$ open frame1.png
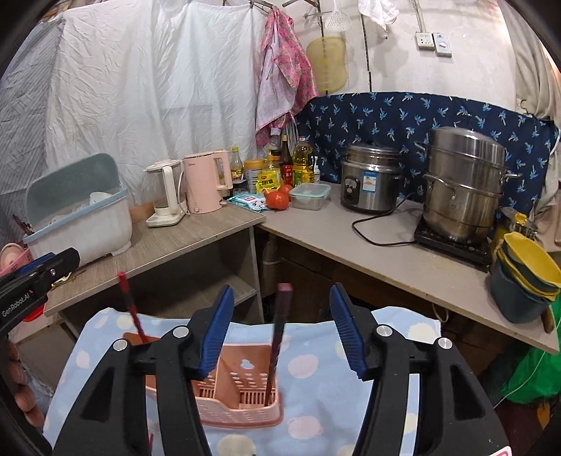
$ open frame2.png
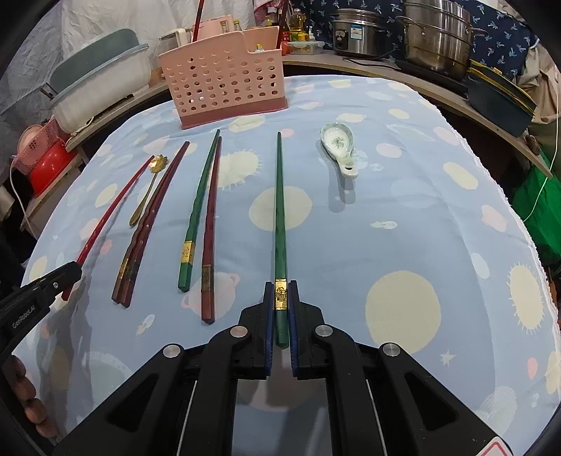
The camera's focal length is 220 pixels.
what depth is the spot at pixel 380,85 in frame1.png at roughly 0.847 meters
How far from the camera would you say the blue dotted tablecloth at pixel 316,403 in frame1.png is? roughly 0.242 meters
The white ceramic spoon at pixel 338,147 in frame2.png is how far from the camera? roughly 0.216 meters
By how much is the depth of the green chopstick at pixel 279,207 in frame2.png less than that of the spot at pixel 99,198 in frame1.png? 0.357 meters
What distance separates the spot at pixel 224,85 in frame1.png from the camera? roughly 0.858 meters
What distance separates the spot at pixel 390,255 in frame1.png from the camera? roughly 0.550 meters
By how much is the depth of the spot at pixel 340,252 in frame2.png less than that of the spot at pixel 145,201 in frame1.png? 0.647 meters
